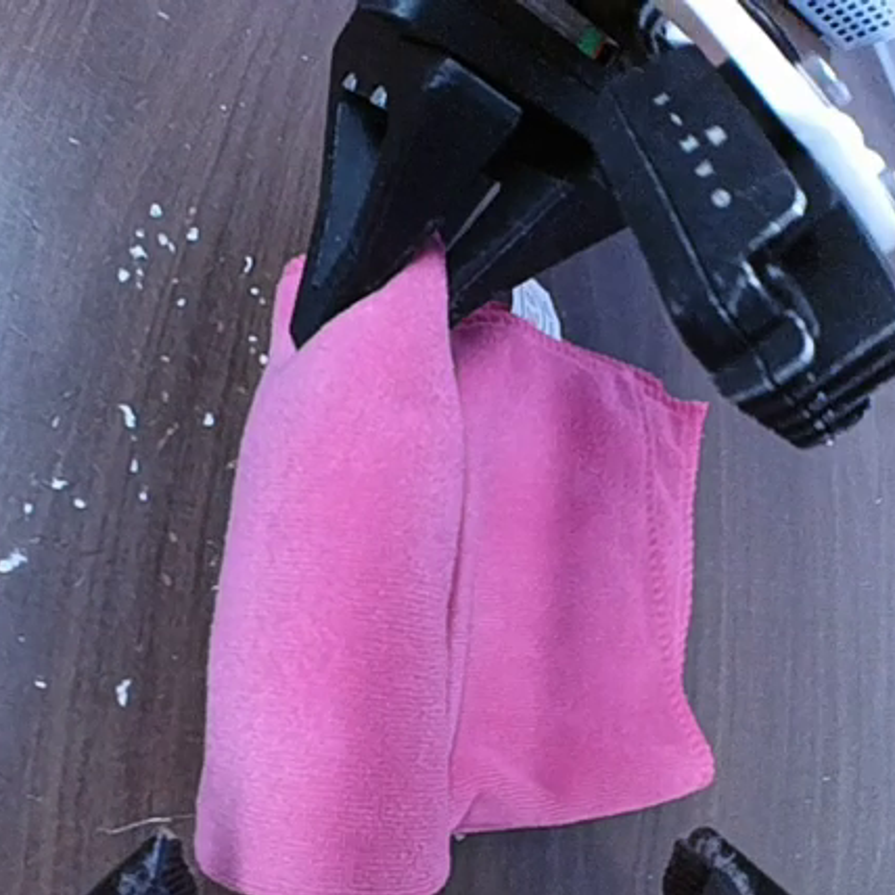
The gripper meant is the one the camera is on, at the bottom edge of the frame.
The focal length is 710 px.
### What direction, left or right, puts the gripper in line with the pink towel at pixel (350,689)?
left

### Question for the scene: gripper goes 9 cm ahead in its facing direction — is the pink towel at pixel (350,689) still beyond it? (yes/no)
no

